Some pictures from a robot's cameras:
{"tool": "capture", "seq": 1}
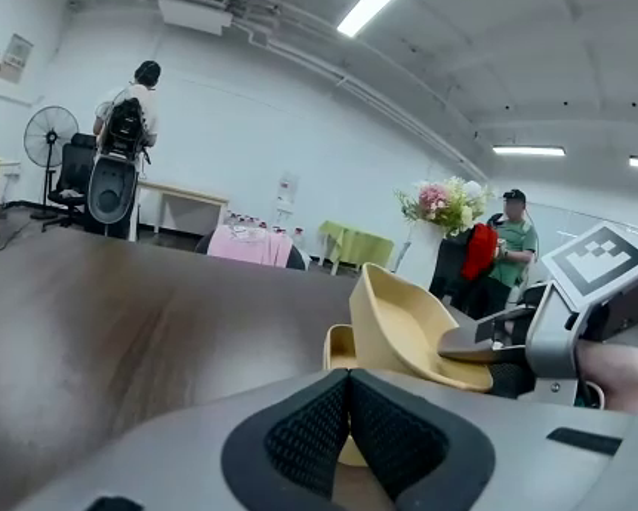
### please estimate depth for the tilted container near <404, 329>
0.8 feet.

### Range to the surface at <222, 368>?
I'd estimate 0.7 feet.

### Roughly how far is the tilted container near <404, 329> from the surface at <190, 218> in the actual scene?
It's about 10.8 feet.

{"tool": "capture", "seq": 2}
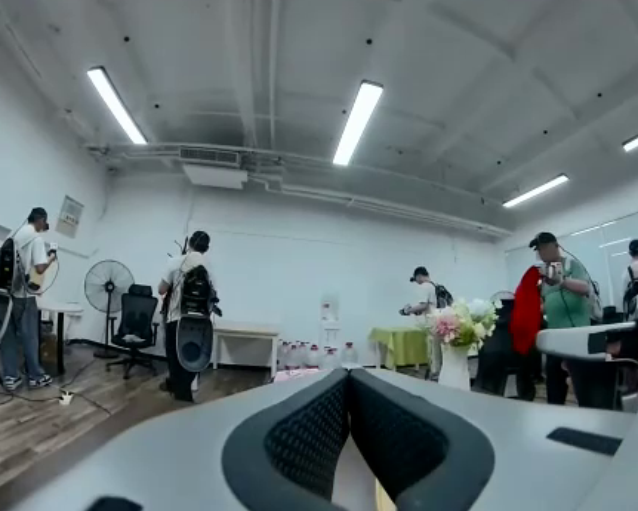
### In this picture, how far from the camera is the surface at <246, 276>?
About 10.8 feet from the camera.

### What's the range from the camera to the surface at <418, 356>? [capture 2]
The camera is 8.9 feet from the surface at <418, 356>.

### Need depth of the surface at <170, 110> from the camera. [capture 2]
Looks like 8.0 feet.

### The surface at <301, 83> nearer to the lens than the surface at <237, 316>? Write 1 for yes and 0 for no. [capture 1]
0

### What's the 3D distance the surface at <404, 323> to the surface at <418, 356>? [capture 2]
~2.5 feet

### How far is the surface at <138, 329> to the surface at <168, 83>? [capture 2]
Looks like 9.9 feet.

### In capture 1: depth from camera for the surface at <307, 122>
The depth is 9.8 feet.

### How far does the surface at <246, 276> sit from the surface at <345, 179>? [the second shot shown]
About 7.4 feet, straight-line.

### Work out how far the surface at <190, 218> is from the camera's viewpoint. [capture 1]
Around 9.4 feet.

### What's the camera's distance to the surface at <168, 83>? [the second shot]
Approximately 6.7 feet.

